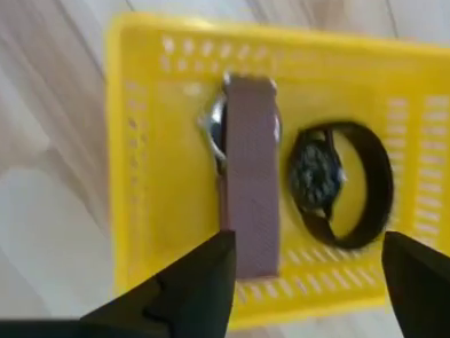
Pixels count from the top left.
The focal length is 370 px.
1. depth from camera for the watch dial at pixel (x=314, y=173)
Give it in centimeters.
18.6 cm.
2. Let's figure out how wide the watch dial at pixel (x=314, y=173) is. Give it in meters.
Approximately 0.026 m.
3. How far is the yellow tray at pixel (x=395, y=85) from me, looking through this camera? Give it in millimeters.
It's about 194 mm away.
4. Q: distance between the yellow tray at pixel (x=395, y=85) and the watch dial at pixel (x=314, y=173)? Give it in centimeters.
Close to 6.4 cm.
